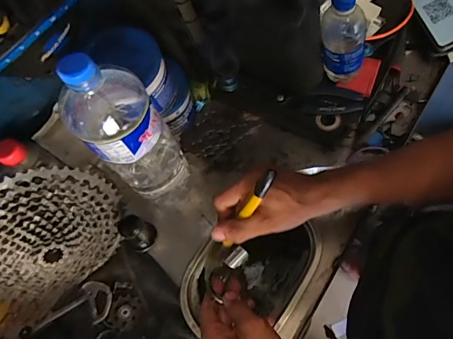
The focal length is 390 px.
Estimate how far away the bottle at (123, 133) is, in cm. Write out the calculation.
Edge pixels: (59, 61), (186, 180)
Physical span ≈ 21.9 cm
Span in the image = √((186 − 59)² + (180 − 61)²) = 174 px
Depth = focal length × physical span ÷ span in the image = 390 × 21.9 ÷ 174 = 49.1 cm
